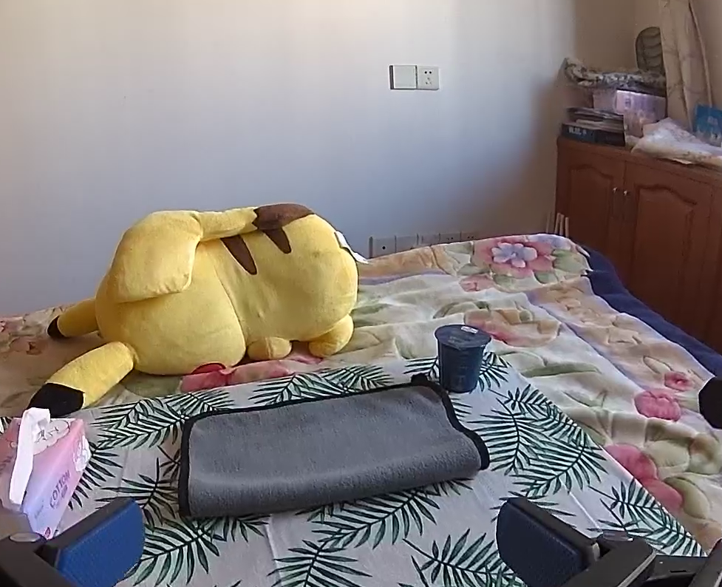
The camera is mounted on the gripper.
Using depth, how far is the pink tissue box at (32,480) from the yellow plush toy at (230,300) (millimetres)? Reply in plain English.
Taking depth into account, the pink tissue box at (32,480) and the yellow plush toy at (230,300) are 385 mm apart.
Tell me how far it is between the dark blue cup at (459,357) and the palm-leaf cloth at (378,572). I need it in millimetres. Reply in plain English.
A straight line from the dark blue cup at (459,357) to the palm-leaf cloth at (378,572) would be 299 mm long.
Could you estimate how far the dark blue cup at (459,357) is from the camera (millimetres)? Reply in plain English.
The distance from the camera to the dark blue cup at (459,357) is 626 mm.
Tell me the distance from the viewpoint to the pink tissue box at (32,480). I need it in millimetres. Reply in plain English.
Looking through the camera, the pink tissue box at (32,480) is about 392 mm away.
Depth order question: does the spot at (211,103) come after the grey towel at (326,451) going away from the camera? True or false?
true
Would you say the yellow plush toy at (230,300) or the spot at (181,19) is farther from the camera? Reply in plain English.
Of the two, the yellow plush toy at (230,300) and the spot at (181,19), the farther is the spot at (181,19).
